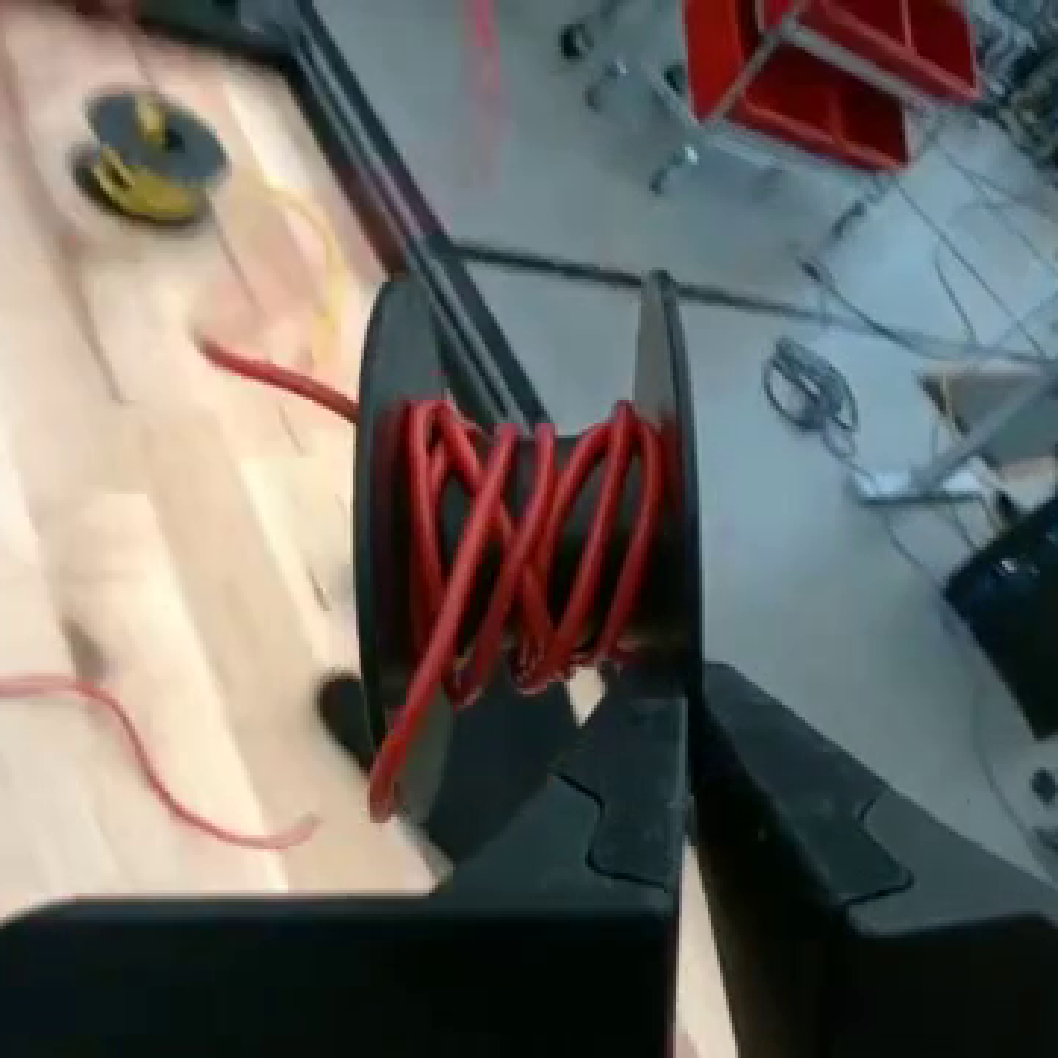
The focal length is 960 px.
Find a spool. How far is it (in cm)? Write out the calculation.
Position in the image: (154, 163)
Endpoints: (121, 217), (172, 101)
Apparent span = sqrt((172 - 121)^2 + (217 - 101)^2) = 127 px
Physical span: about 6.7 cm
Distance from the camera = focal length * physical span / apparent span = 960 * 6.7 / 127 = 50.6 cm
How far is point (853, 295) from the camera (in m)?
3.369
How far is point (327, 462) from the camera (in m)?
0.452
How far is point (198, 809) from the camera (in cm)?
32.1
